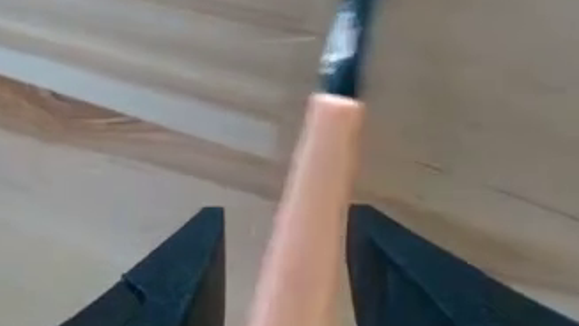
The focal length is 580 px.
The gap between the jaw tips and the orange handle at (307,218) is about 2.7 cm.
